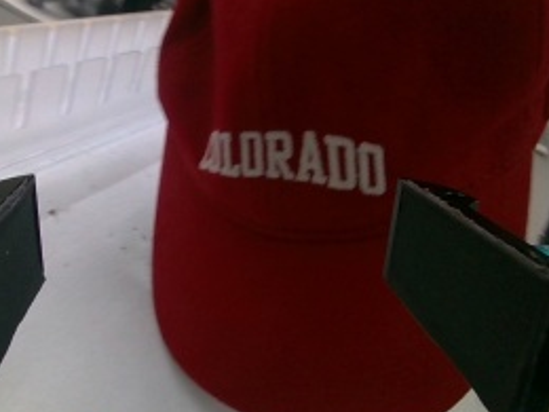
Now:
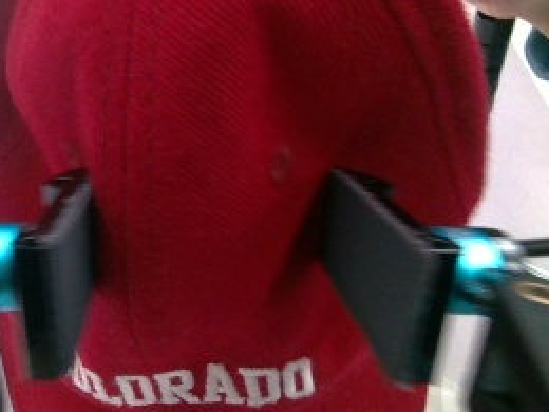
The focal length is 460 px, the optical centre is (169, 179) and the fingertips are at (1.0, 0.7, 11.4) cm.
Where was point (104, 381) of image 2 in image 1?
[232, 140]
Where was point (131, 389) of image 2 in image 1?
[248, 152]
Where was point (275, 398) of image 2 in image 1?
[351, 184]
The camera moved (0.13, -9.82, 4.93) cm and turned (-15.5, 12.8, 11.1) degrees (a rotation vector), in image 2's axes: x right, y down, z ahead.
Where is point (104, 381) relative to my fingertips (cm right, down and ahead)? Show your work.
In image 1: (232, 140)
Lens distortion: small
Corrected for the turn = (232, 140) rotated by (15.5, -12.8, -11.1) degrees = (108, 7)
Shift in y = 7 - 381 = -374 px
Pixels from centre = 7 - 179 = -172 px
Depth = (focal length * move down - pixels from centre * move ahead) / shift = (460 * (-9.82) - (-172) * 4.93) / (-374) = (-4517.2 - (-847.96)) / (-374) = -3669.24 / (-374) = 9.8 cm
Right of the camera = (x - centre x) * depth / focal length = (104 - 169) * 9.8 / 460 = -1.4 cm
Down from the camera = (y - centre y) * depth / focal length = (381 - 179) * 9.8 / 460 = 4.3 cm
From the fingertips = (right, down, depth) - fingertips = (-1.4, 4.3, 9.8) - (1.0, 0.7, 11.4) = (-2.4, 3.6, -1.6) cm
Is that point where the fingertips would close? no
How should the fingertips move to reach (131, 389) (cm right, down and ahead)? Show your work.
In image 1: (248, 152)
Lens distortion: small
Corrected for the turn = (248, 152) rotated by (15.5, -12.8, -11.1) degrees = (126, 18)
Shift in y = 18 - 389 = -371 px
Pixels from centre = 18 - 179 = -161 px
Depth = (focal length * move down - pixels from centre * move ahead) / shift = (460 * (-9.82) - (-161) * 4.93) / (-371) = (-4517.2 - (-793.73)) / (-371) = -3723.47 / (-371) = 10.0 cm
Right of the camera = (x - centre x) * depth / focal length = (131 - 169) * 10.0 / 460 = -0.8 cm
Down from the camera = (y - centre y) * depth / focal length = (389 - 179) * 10.0 / 460 = 4.6 cm
From the fingertips = (right, down, depth) - fingertips = (-0.8, 4.6, 10.0) - (1.0, 0.7, 11.4) = (-1.8, 3.9, -1.4) cm
Is that point where the fingertips would close? no
